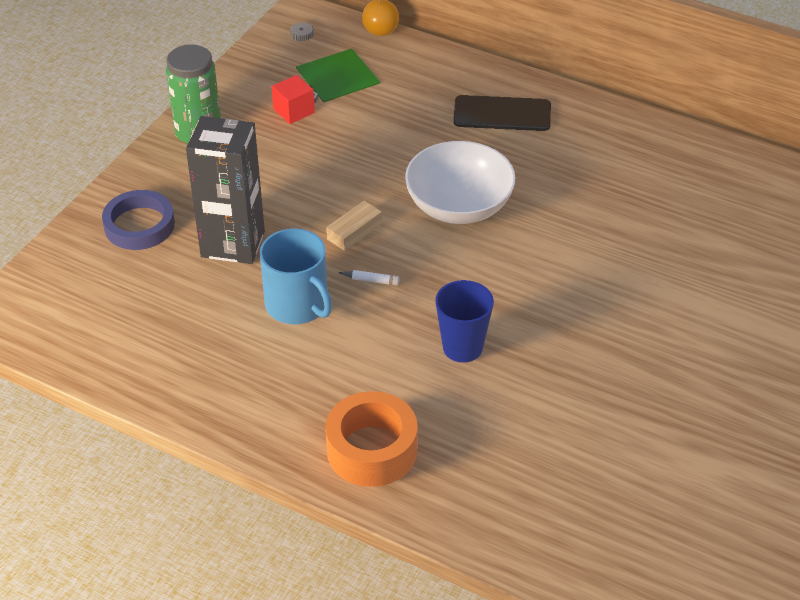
Distance from camera: which is greater, pixel x=611, y=131 or the mug at pixel x=295, y=288? Format: JSON
Answer: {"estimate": "pixel x=611, y=131"}
What's the distance between the jar at pixel x=191, y=88 and the bowl at pixel x=460, y=181 in feet? Format: JSON
Answer: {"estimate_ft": 1.4}
Camera distance of the bowl at pixel x=460, y=181 in feet? Format: JSON
Answer: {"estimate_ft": 7.4}
What's the distance to the jar at pixel x=191, y=88 from the camera position in feet? Format: JSON
Answer: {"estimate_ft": 7.4}
Straight-line distance, the mug at pixel x=295, y=288 to pixel x=611, y=131 in feet? Format: JSON
Answer: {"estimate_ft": 2.0}
Range to pixel x=97, y=187 in feet? Format: JSON
Answer: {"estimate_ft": 7.4}
Tell me how far into the scene pixel x=757, y=313 sits, measured from the camera. In feet, please. Format: JSON
Answer: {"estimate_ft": 6.8}
Which has the larger depth value, pixel x=96, y=413 or pixel x=322, y=114? Format: JSON
Answer: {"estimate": "pixel x=322, y=114"}
